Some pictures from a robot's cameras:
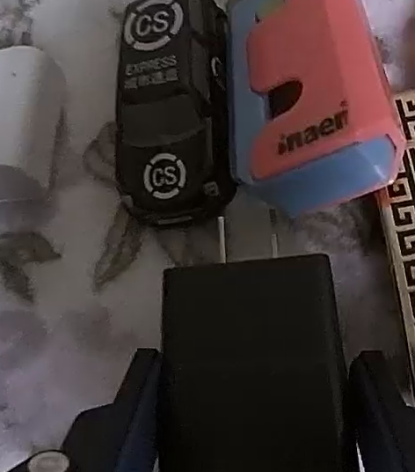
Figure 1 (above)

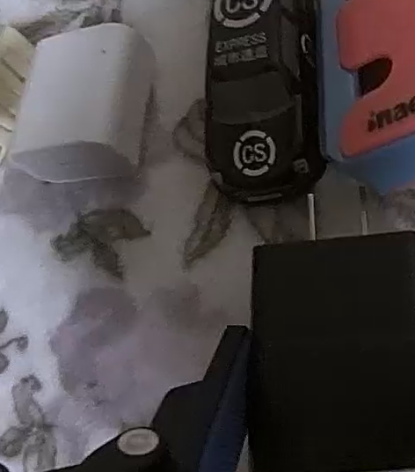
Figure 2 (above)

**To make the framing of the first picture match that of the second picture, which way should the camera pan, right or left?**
left

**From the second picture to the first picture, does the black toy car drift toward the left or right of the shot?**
left

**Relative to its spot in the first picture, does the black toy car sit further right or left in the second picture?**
right

